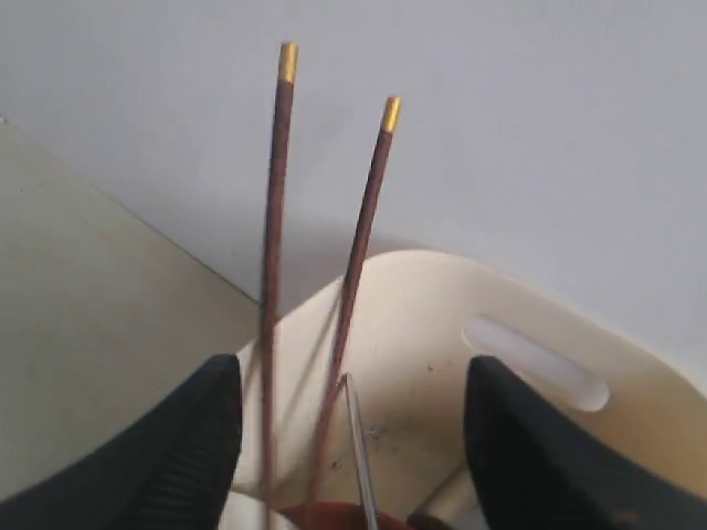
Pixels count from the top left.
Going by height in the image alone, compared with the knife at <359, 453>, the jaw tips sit higher.
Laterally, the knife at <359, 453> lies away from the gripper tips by 0.5 centimeters right.
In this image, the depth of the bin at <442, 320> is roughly 30.2 centimeters.
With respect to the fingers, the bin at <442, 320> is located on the right.
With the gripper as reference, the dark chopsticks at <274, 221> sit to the left.
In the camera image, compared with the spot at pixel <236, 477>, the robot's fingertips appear higher.
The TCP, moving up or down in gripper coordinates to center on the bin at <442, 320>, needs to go 7.2 centimeters down.
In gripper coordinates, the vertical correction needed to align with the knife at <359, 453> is 15.9 centimeters down.
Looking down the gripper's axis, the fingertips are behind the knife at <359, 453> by 16.3 centimeters.
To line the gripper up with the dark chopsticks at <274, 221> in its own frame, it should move 5.1 centimeters left and 4.3 centimeters down.
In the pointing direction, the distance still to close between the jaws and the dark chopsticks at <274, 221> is 25.7 centimeters.
